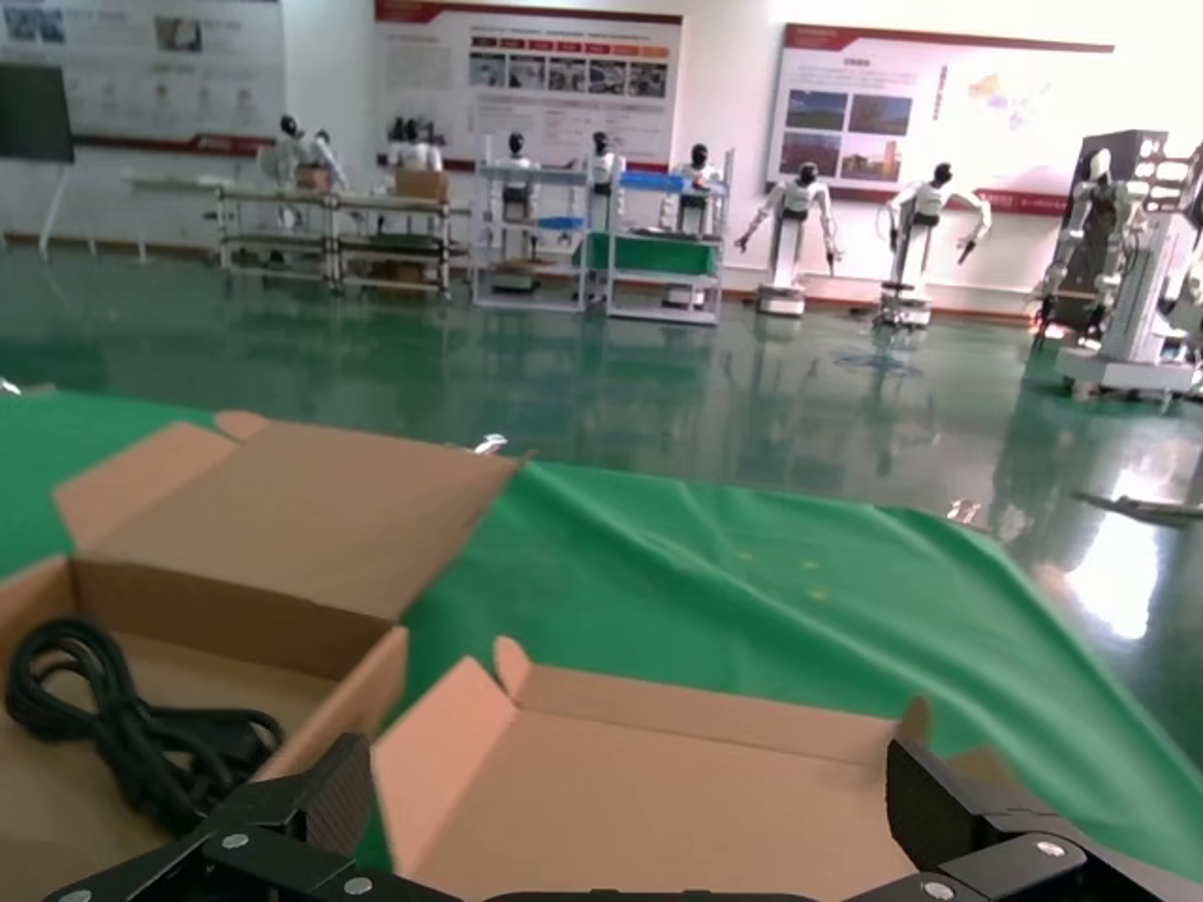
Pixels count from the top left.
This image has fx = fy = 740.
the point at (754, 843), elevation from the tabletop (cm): 2.9
